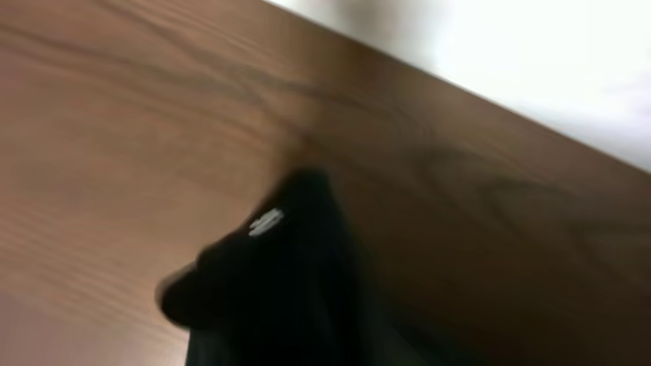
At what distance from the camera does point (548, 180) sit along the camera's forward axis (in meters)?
0.373

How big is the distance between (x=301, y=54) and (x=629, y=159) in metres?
0.396

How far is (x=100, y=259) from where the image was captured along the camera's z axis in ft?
0.983

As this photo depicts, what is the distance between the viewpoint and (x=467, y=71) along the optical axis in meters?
0.348

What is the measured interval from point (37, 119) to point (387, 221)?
0.352 meters

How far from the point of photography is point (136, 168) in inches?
12.42

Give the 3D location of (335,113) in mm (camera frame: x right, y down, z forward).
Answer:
(8, -74, 350)

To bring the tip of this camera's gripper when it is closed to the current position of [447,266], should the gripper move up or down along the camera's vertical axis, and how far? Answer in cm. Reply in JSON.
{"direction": "down", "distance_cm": 5.3}

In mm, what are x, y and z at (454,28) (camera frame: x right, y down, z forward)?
(115, -142, 300)

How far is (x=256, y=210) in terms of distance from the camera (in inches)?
12.79

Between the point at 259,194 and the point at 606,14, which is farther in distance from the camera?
the point at 259,194

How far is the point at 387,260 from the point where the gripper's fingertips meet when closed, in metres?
0.252

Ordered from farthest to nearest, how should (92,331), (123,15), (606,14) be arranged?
(123,15) → (92,331) → (606,14)

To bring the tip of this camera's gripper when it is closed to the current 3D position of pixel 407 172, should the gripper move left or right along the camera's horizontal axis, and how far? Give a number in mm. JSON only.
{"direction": "right", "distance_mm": 85}

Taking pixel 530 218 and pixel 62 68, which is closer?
pixel 62 68

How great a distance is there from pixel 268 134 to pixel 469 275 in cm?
25.5

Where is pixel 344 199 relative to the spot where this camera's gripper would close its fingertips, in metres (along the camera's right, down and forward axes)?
(0.018, -0.017, 0.243)

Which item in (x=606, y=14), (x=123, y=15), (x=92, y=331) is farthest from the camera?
(x=123, y=15)

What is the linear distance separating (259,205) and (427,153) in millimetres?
186

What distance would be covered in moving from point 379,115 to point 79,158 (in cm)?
29.9

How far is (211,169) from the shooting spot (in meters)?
0.325

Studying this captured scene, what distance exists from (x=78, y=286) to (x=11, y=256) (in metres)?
0.063

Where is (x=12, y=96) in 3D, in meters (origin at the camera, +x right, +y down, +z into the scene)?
(-0.298, -0.083, 0.309)

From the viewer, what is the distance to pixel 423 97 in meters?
0.367

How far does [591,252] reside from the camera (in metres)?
0.367

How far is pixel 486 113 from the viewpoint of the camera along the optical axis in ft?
1.228
